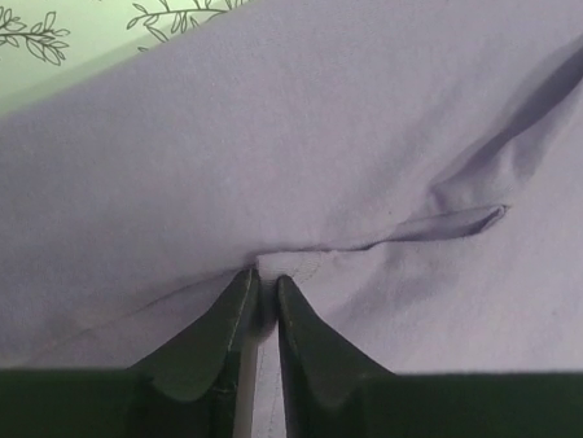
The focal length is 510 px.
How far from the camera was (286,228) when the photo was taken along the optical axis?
0.15 metres

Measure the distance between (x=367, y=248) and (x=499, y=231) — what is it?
0.06 m

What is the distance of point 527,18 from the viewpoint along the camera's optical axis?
16.4cm

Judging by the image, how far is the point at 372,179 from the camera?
159 mm

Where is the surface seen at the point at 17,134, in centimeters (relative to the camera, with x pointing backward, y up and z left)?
(-11.5, 2.0, 6.4)

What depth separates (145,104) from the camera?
0.12 meters

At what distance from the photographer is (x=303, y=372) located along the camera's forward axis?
0.08 meters

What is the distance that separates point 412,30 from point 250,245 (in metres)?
0.08

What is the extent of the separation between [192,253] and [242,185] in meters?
0.02

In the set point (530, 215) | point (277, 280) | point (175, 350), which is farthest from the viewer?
point (530, 215)

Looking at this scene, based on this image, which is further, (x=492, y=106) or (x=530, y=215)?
(x=530, y=215)

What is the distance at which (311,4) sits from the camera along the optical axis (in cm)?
13.4

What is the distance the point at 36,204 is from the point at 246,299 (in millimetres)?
56

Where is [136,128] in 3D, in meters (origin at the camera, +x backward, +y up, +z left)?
(-0.125, 0.022, 0.039)

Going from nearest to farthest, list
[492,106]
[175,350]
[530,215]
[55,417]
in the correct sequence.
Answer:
[55,417]
[175,350]
[492,106]
[530,215]

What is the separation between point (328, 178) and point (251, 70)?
0.04m

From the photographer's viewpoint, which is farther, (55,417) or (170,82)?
(170,82)

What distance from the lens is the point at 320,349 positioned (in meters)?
0.09

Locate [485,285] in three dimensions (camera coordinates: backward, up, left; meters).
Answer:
(-0.192, -0.025, -0.072)

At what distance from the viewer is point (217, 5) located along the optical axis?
130 mm

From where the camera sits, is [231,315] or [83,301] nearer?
[231,315]

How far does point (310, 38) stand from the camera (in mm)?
137

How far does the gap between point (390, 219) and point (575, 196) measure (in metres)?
0.09
